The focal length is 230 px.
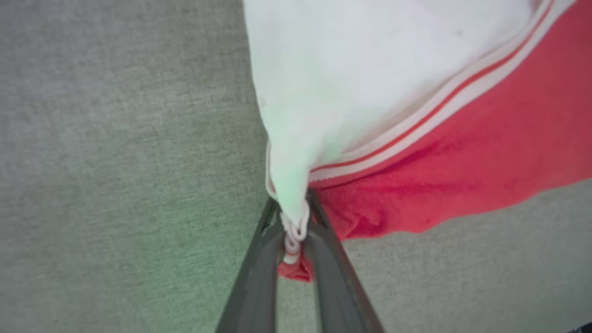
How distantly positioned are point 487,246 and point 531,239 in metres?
0.03

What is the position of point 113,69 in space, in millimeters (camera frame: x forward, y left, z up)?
(87, 70, 35)

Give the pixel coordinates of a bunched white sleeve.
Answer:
(351, 69)

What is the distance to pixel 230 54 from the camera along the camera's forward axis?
0.09m

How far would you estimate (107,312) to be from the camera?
3.88 inches

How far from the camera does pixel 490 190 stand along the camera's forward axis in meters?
0.10

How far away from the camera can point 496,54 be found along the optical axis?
9.3 cm

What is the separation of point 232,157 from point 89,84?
0.205 ft

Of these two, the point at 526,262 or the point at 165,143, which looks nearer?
the point at 165,143

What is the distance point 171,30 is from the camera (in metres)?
0.09

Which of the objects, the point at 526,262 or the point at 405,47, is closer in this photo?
the point at 405,47

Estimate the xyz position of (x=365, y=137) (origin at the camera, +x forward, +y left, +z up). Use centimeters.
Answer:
(9.3, -2.9, 0.9)

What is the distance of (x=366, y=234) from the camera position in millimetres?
102

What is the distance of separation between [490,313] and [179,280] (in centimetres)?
17.4

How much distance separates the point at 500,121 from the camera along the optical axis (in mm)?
101

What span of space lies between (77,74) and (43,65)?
0.01m

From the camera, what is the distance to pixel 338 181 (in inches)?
3.80
